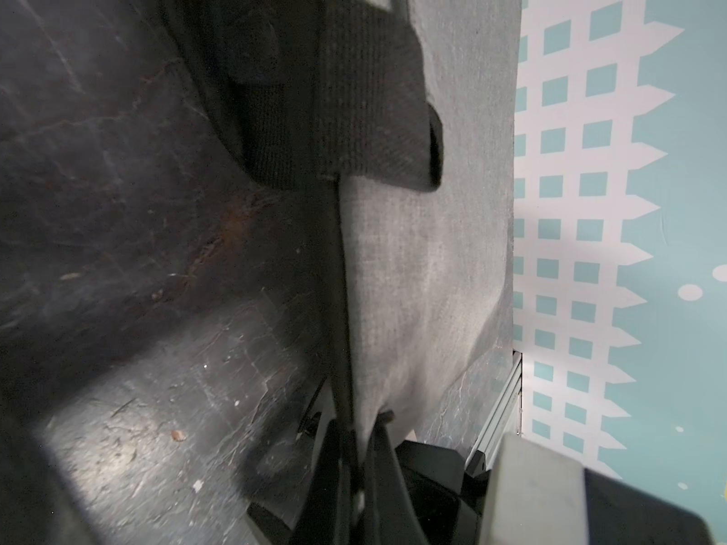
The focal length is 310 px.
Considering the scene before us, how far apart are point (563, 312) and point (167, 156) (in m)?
0.563

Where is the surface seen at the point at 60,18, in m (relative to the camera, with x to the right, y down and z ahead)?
(-0.087, -0.068, 0.082)

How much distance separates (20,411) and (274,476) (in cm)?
11.0

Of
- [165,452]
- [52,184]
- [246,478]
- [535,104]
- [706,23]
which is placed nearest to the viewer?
[52,184]

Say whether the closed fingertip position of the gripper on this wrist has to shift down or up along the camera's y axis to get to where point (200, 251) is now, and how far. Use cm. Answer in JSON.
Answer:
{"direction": "up", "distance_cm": 5.6}

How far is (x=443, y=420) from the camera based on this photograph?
1.056 feet

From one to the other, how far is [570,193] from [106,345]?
1.751 feet

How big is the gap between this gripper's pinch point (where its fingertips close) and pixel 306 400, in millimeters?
82

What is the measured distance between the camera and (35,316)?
85mm

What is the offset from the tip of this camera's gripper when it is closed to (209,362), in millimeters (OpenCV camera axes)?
(-61, -13, 30)

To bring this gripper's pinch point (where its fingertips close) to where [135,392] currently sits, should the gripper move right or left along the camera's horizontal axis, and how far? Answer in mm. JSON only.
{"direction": "left", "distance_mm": 78}

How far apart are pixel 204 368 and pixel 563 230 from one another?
51.0cm

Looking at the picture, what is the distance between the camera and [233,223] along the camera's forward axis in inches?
5.03

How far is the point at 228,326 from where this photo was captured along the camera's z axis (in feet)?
0.430

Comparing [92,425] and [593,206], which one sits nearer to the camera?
[92,425]

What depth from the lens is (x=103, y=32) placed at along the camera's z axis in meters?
0.089

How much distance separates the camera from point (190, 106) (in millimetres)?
110

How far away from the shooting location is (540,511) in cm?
8.4

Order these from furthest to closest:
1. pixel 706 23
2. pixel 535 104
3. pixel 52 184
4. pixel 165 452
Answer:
pixel 535 104 → pixel 706 23 → pixel 165 452 → pixel 52 184

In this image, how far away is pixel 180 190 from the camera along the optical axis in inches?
4.36

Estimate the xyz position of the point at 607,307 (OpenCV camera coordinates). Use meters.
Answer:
(0.358, 0.048, 0.462)

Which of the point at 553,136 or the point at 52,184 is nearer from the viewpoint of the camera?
the point at 52,184

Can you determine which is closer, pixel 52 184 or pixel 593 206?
pixel 52 184

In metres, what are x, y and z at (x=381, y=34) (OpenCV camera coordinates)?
(0.004, -0.050, 0.067)

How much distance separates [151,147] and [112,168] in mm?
14

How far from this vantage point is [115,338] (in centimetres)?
10.0

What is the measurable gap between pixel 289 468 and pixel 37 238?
5.74 inches
